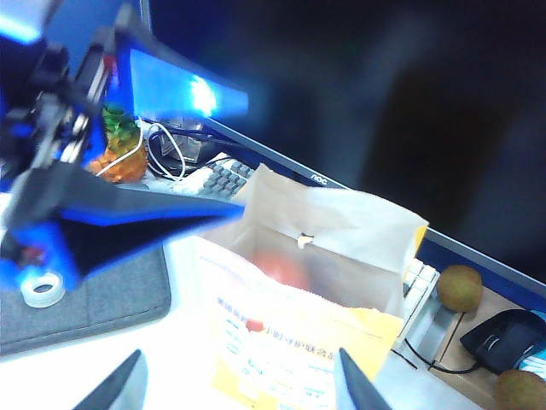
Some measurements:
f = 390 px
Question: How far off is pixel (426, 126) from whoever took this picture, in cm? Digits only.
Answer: 39.3

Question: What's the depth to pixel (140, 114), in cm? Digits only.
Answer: 24.9

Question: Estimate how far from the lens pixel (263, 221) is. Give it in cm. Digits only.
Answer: 36.2

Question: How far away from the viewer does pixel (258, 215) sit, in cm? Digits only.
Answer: 36.0

